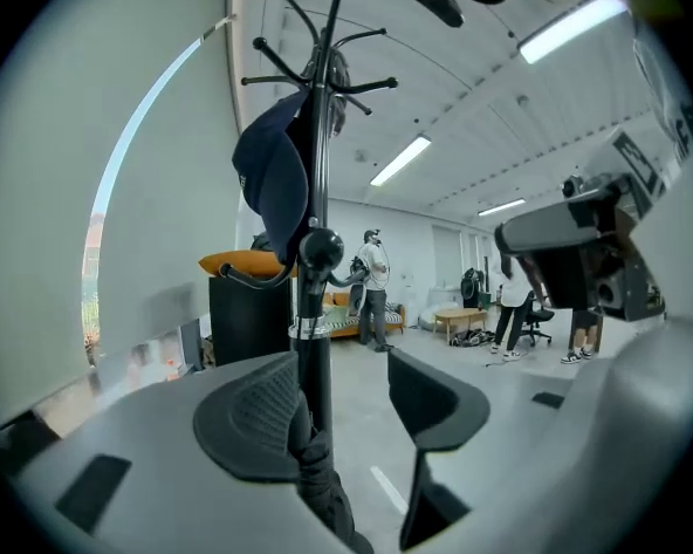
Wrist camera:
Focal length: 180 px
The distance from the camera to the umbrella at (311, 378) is 0.19 meters.
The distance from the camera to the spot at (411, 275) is 3.70 meters.
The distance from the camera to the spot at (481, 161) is 2.04 meters.
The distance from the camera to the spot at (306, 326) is 0.19 meters.
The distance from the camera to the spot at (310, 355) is 0.19 meters.
